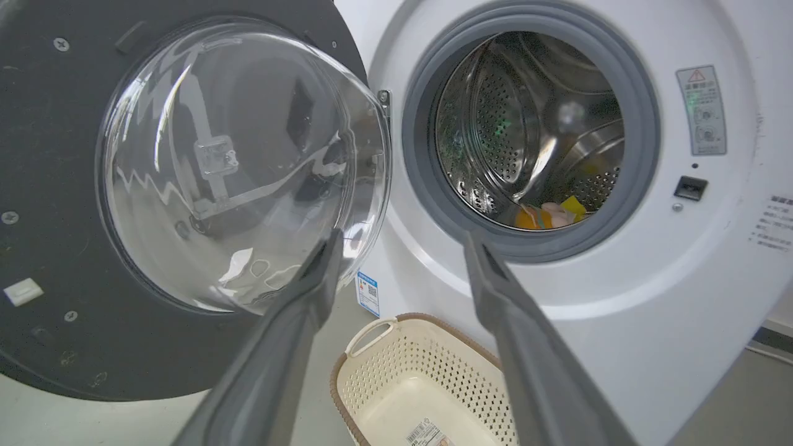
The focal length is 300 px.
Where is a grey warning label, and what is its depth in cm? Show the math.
Position in the image: (697, 81)
Edge pixels: (695, 67), (712, 155)
Span in pixels = sqrt((712 - 695)^2 + (155 - 67)^2) = 90 px
True span: about 8.1 cm
Distance from the camera = focal length * true span / span in pixels = 300 * 8.1 / 90 = 27.0 cm
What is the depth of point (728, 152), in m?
0.26
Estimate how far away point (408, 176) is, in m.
0.53
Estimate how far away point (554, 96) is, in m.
0.67
